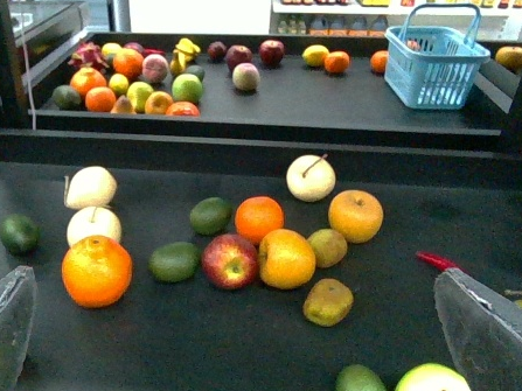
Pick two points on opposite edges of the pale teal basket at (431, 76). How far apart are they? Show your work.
Real span ~ 27.5 cm
Opposite edges: (389, 56), (489, 56)
Span in pixels = 489 - 389 = 100 px
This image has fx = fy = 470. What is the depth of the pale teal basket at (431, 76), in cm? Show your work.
Distance = focal length * real span / span in pixels = 470 * 27.5 / 100 = 129.2 cm
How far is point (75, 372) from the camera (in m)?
0.573
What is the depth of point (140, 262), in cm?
74.4
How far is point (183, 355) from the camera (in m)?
0.593
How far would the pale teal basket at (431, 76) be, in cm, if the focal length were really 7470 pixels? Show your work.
Distance = focal length * real span / span in pixels = 7470 * 27.5 / 100 = 2054.2 cm
